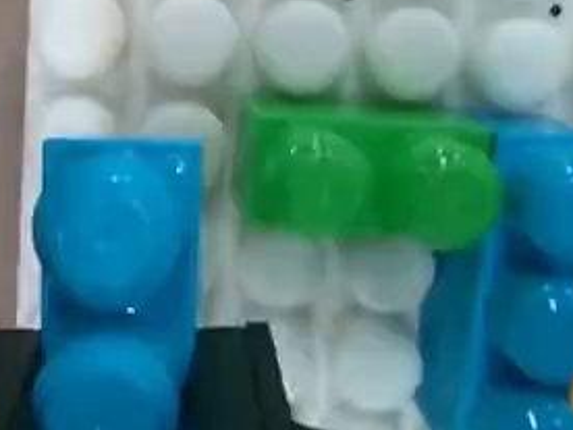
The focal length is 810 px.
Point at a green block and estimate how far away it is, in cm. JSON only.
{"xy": [324, 171], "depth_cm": 19.0}
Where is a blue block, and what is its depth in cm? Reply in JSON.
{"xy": [513, 327], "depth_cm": 20.0}
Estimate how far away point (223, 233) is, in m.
0.24
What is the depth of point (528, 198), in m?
0.20
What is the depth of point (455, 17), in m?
0.23
